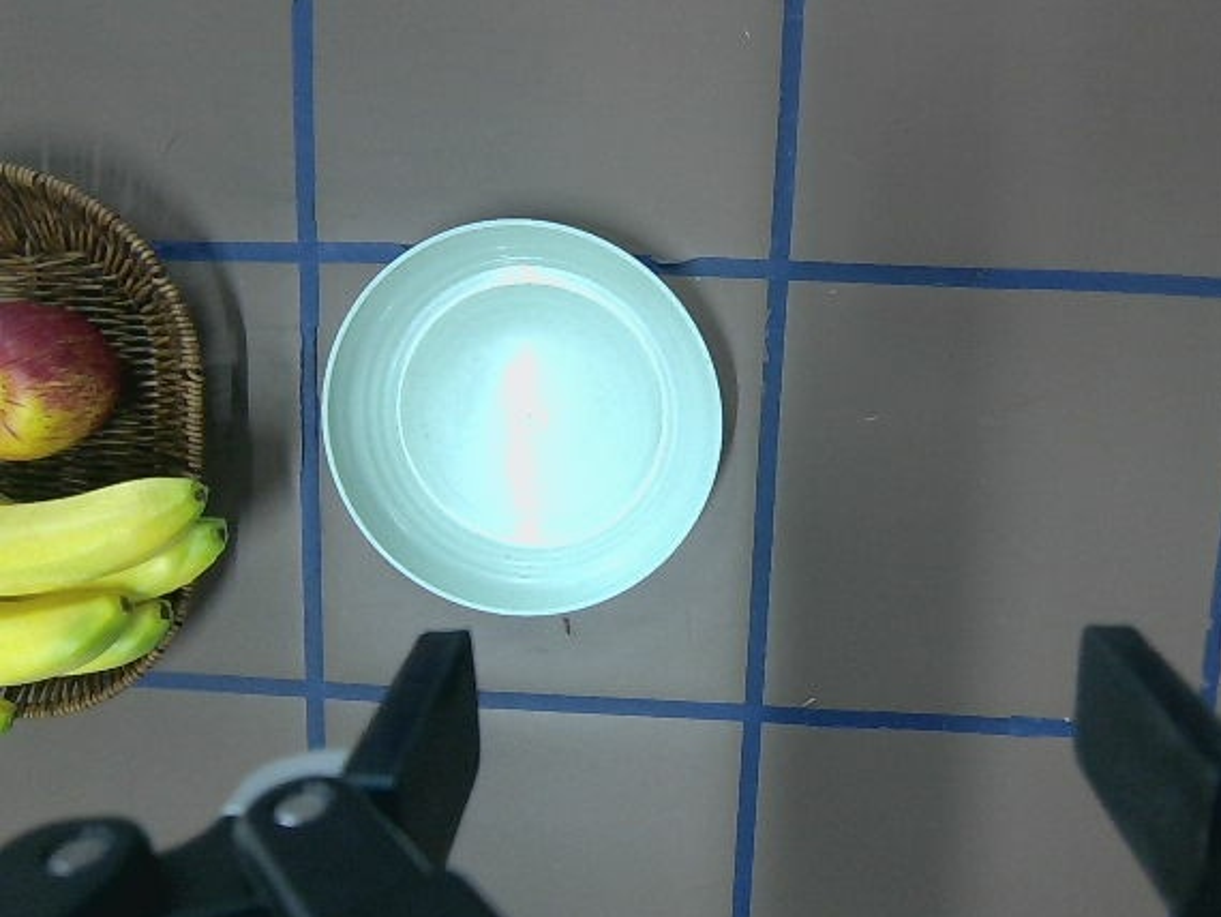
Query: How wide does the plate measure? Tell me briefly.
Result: About 198 millimeters.
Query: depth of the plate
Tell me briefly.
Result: The depth is 512 millimeters.
